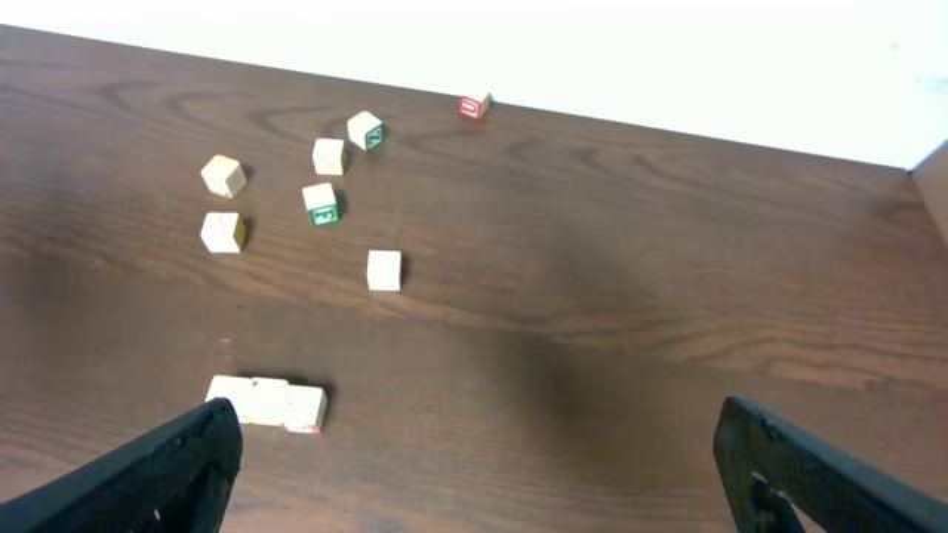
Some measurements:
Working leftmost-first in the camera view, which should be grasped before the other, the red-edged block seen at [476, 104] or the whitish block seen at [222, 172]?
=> the whitish block
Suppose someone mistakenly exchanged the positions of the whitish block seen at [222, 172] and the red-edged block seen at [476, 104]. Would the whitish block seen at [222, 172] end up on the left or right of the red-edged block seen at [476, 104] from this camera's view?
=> right
